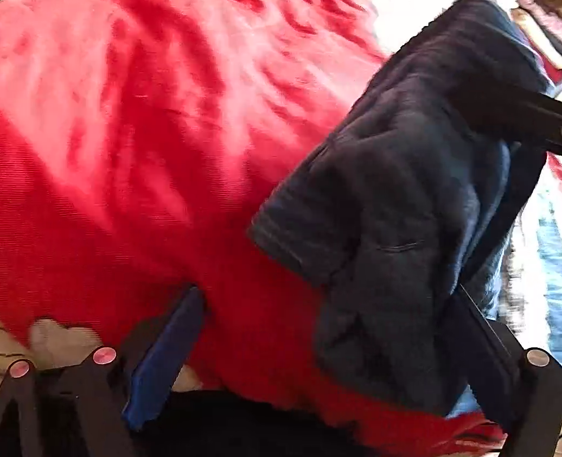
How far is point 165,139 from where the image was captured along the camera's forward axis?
132mm

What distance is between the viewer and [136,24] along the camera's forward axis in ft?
0.463

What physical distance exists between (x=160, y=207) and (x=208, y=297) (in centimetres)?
3.9

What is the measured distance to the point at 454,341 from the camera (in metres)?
0.089

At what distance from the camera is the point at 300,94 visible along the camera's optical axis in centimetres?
17.8

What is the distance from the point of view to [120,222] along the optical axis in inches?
4.49

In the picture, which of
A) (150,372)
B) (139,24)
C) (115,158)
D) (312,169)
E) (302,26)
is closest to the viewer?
(150,372)

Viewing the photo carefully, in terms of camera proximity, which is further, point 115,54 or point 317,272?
point 115,54

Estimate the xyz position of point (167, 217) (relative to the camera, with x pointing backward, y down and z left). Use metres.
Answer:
(-0.123, -0.004, 0.043)

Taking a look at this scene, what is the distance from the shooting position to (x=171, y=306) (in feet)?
0.326

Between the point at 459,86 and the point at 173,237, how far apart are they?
0.366ft

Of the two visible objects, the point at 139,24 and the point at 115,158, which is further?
the point at 139,24

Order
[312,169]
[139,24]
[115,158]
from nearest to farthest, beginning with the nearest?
[312,169] → [115,158] → [139,24]

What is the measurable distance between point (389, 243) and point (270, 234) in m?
0.035

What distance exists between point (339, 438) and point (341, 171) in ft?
0.448

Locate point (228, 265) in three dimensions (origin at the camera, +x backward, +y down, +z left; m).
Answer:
(-0.125, 0.014, 0.020)

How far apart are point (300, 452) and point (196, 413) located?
0.048m

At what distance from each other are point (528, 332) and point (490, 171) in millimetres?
168

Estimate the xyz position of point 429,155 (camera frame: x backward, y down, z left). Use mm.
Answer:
(-83, -20, -40)

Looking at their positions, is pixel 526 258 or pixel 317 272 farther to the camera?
pixel 526 258

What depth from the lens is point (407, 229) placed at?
89mm

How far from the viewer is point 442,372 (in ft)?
0.329

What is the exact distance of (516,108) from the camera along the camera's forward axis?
0.258ft
